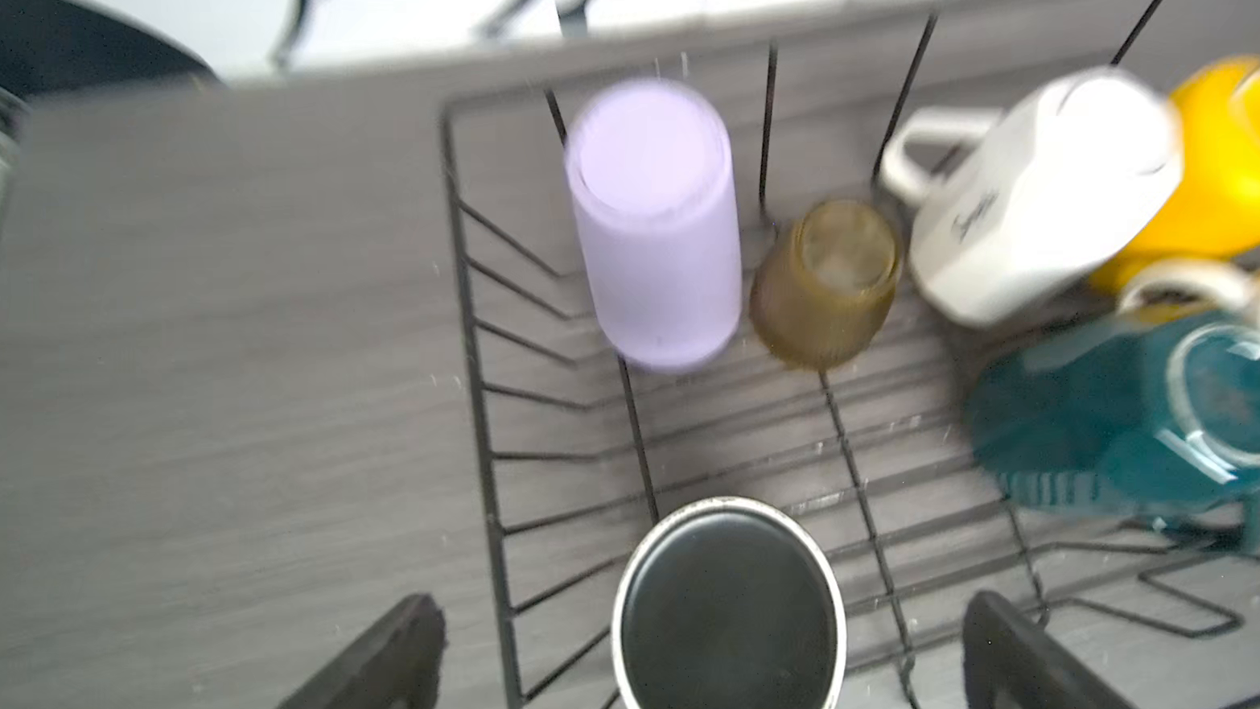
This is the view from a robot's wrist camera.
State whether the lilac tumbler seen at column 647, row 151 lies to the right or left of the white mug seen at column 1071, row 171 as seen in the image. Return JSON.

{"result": "left"}

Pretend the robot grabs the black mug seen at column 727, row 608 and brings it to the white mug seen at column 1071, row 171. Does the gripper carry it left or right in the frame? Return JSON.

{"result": "right"}

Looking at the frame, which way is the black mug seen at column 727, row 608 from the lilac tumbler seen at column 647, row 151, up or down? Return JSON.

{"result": "down"}

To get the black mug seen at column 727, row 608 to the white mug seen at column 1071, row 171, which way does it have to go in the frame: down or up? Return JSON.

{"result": "up"}

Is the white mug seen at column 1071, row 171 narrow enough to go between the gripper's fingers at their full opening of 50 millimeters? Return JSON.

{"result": false}

